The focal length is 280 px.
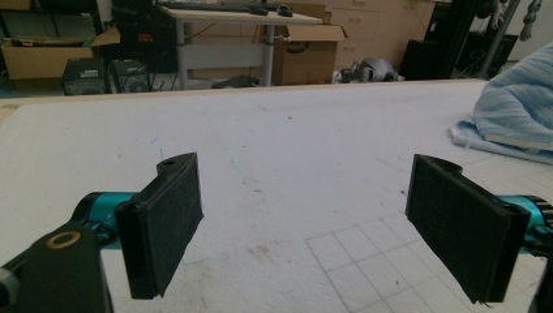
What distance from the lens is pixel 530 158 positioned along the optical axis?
0.933ft

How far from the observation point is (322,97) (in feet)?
1.316

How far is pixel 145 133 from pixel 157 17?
224.6cm

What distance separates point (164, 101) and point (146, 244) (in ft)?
1.006

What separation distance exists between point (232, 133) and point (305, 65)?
226.1 cm

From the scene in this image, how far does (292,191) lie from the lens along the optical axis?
8.23 inches

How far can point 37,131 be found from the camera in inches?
9.94

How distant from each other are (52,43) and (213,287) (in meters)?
2.435

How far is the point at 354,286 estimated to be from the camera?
5.67 inches

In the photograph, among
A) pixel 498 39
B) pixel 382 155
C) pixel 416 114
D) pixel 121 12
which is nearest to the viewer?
pixel 382 155

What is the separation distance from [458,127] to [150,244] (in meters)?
0.369

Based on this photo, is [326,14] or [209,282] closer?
[209,282]

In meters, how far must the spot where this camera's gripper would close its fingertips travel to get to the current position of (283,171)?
0.117

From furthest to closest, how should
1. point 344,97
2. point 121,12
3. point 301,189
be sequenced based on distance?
point 121,12
point 344,97
point 301,189

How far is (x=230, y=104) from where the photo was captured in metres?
0.345

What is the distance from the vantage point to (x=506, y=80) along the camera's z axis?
12.68 inches

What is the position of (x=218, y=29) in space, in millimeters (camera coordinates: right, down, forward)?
(-440, -973, 2172)

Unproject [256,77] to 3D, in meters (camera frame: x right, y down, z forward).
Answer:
(-0.157, -0.638, 2.318)

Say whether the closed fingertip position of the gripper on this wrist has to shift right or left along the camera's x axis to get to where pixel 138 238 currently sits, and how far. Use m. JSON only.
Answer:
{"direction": "left", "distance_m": 0.041}

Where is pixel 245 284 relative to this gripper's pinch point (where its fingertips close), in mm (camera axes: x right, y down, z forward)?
(-25, 58, 27)

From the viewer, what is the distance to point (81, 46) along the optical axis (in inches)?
74.83

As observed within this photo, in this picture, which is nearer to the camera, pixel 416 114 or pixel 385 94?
pixel 416 114

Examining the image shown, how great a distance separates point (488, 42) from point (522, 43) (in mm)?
1028

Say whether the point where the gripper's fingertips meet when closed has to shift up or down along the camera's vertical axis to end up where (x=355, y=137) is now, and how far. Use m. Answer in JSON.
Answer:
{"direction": "up", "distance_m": 0.025}

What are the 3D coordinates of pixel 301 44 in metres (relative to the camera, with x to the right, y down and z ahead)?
(0.215, -0.896, 2.290)

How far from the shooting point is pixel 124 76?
1397mm

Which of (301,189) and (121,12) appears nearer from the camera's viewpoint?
(301,189)
